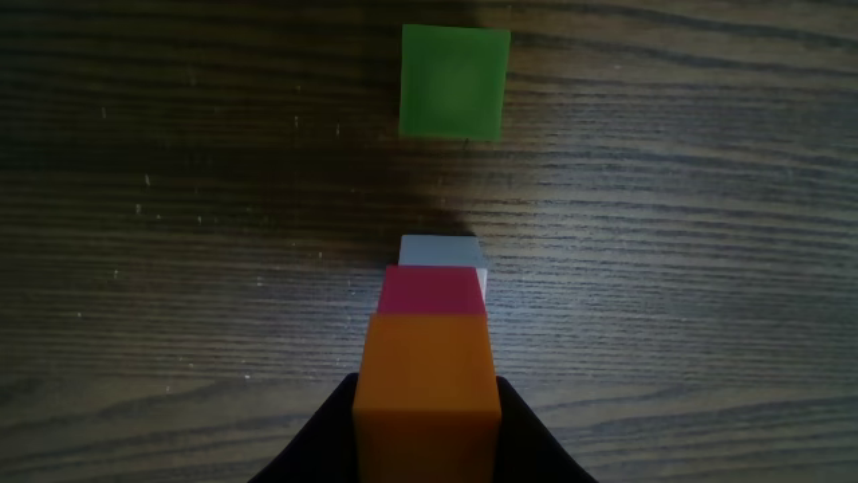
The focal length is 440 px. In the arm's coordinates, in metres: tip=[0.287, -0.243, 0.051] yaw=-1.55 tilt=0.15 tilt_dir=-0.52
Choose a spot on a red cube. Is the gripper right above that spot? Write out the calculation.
Red cube: at (432, 290)
Going straight down, the gripper lands at: (420, 403)
Offset right in the image ≈ 0.003 m
Offset up in the image ≈ 0.018 m
Image right, in the arm's axes = (cos(yaw), sin(yaw)) = (cos(-1.55), sin(-1.55)) = (0.021, -1.000)
Image up, in the arm's axes = (-sin(yaw), cos(yaw)) = (1.000, 0.021)
Move = offset right * image right + offset up * image up = 0.003 * (0.021, -1.000) + 0.018 * (1.000, 0.021) = (0.018, -0.003) m
New position = tip + move = (0.287, -0.243) + (0.018, -0.003) = (0.305, -0.246) m
Distance to move = sqrt(0.018^2 + (-0.003)^2) = 0.018 m
Lined up (within 0.02 m)? 0.018 < 0.02, so yes
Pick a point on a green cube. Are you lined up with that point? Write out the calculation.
Green cube: at (456, 82)
Going straight down, the gripper lands at: (420, 403)
Offset right in the image ≈ 0.010 m
Offset up in the image ≈ 0.067 m
Image right, in the arm's axes = (cos(yaw), sin(yaw)) = (cos(-1.55), sin(-1.55)) = (0.021, -1.000)
Image up, in the arm's axes = (-sin(yaw), cos(yaw)) = (1.000, 0.021)
Move = offset right * image right + offset up * image up = 0.010 * (0.021, -1.000) + 0.067 * (1.000, 0.021) = (0.067, -0.009) m
New position = tip + move = (0.287, -0.243) + (0.067, -0.009) = (0.354, -0.252) m
Distance to move = sqrt(0.067^2 + (-0.009)^2) = 0.068 m
Lined up (within 0.02 m)? 0.068 >= 0.02, so no
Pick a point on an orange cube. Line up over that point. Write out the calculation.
Orange cube: at (428, 383)
Going straight down, the gripper lands at: (420, 403)
Offset right in the image ≈ 0.001 m
Offset up in the image ≈ 0.013 m
Image right, in the arm's axes = (cos(yaw), sin(yaw)) = (cos(-1.55), sin(-1.55)) = (0.021, -1.000)
Image up, in the arm's axes = (-sin(yaw), cos(yaw)) = (1.000, 0.021)
Move = offset right * image right + offset up * image up = 0.001 * (0.021, -1.000) + 0.013 * (1.000, 0.021) = (0.013, -0.001) m
New position = tip + move = (0.287, -0.243) + (0.013, -0.001) = (0.300, -0.244) m
Distance to move = sqrt(0.013^2 + (-0.001)^2) = 0.013 m
Lined up before moving (within 0.02 m)? 0.013 < 0.02, so yes
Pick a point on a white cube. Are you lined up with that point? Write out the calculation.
White cube: at (440, 251)
Going straight down, the gripper lands at: (420, 403)
Offset right in the image ≈ 0.007 m
Offset up in the image ≈ 0.017 m
Image right, in the arm's axes = (cos(yaw), sin(yaw)) = (cos(-1.55), sin(-1.55)) = (0.021, -1.000)
Image up, in the arm's axes = (-sin(yaw), cos(yaw)) = (1.000, 0.021)
Move = offset right * image right + offset up * image up = 0.007 * (0.021, -1.000) + 0.017 * (1.000, 0.021) = (0.017, -0.007) m
New position = tip + move = (0.287, -0.243) + (0.017, -0.007) = (0.304, -0.250) m
Distance to move = sqrt(0.017^2 + (-0.007)^2) = 0.018 m
Lined up (within 0.02 m)? 0.018 < 0.02, so yes
